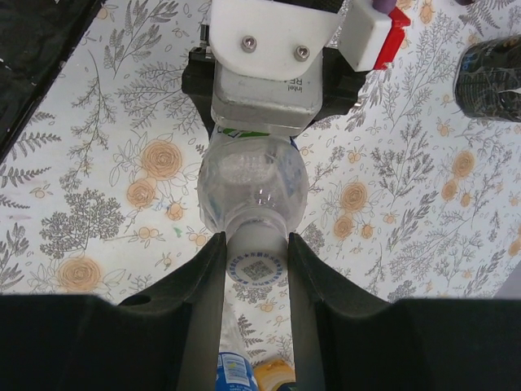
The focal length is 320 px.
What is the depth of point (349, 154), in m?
0.391
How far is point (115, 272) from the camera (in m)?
0.340
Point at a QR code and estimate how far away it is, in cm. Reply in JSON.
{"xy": [257, 270], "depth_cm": 14.1}
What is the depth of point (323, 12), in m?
0.125
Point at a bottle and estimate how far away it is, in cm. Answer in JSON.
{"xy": [252, 185], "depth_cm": 16.8}
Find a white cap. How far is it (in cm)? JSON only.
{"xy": [257, 248], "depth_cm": 13.4}
